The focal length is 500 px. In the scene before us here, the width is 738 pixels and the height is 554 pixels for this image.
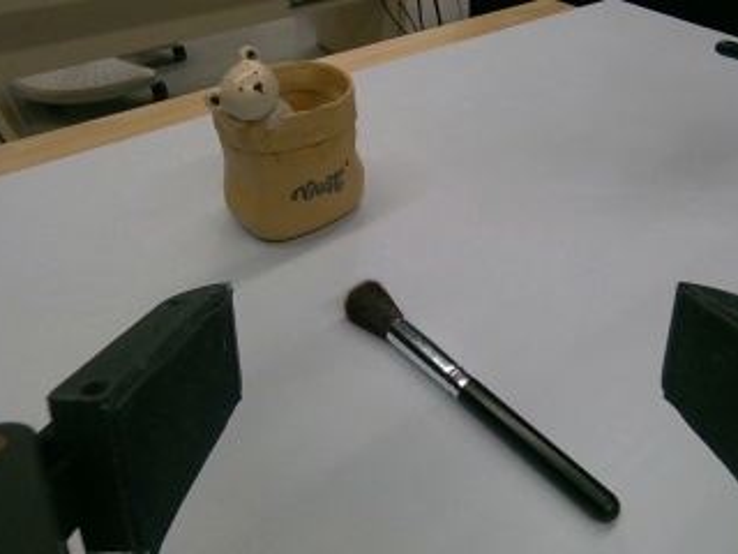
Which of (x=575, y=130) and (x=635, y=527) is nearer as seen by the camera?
(x=635, y=527)

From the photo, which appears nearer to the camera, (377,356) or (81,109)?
(377,356)

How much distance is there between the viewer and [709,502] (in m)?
0.182

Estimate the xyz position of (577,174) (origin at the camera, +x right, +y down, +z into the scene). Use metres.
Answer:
(0.146, -0.072, 0.340)

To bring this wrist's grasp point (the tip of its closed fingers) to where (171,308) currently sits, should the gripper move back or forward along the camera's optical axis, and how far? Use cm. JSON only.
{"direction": "back", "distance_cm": 2.6}

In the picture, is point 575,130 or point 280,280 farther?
point 575,130

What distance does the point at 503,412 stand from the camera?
203 mm

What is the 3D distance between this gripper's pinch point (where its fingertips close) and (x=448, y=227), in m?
0.198

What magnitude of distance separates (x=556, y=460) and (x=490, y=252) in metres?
0.130

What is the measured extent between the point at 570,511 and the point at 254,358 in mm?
151

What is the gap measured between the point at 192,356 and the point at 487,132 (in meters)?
0.349

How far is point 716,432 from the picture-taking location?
79 mm

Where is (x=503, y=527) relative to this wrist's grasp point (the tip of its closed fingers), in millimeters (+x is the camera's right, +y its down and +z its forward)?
(33, 85, 68)

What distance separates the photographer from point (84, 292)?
0.281m

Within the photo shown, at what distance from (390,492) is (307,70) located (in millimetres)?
236

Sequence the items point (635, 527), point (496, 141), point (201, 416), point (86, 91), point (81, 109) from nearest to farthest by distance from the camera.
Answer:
point (201, 416) → point (635, 527) → point (496, 141) → point (86, 91) → point (81, 109)

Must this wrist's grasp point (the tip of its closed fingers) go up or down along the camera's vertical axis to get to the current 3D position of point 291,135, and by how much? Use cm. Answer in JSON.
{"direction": "up", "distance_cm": 7.9}

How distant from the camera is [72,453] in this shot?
0.064 m

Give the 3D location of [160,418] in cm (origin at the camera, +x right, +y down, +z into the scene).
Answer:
(-2.9, 2.0, 7.1)

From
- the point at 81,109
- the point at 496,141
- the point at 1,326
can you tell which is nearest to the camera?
the point at 1,326

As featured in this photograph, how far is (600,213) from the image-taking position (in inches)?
12.10

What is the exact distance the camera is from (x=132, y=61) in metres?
1.975

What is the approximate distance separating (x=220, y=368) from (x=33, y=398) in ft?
0.637

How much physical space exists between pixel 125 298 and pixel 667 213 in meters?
0.324

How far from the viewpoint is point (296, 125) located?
0.837ft

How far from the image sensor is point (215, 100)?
0.239 meters

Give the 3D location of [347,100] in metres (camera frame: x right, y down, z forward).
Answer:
(-0.011, -0.094, 0.268)
